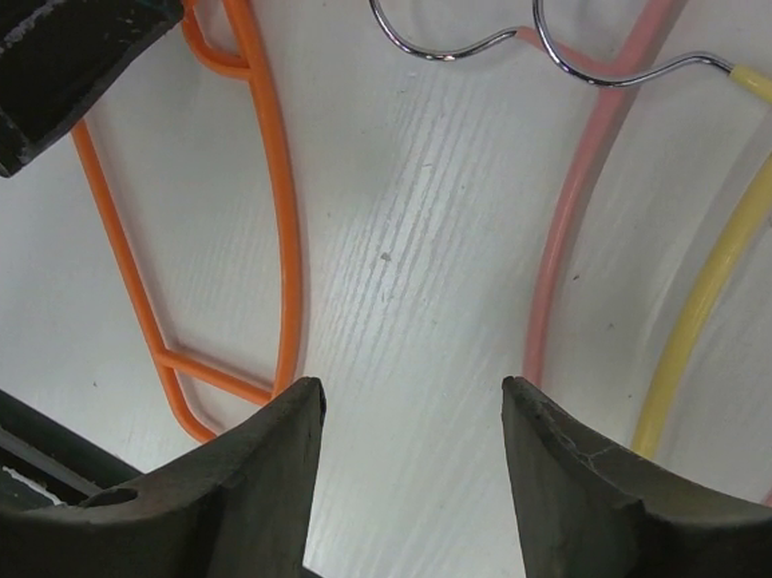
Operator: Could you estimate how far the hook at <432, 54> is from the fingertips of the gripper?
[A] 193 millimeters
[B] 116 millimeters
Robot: [B]
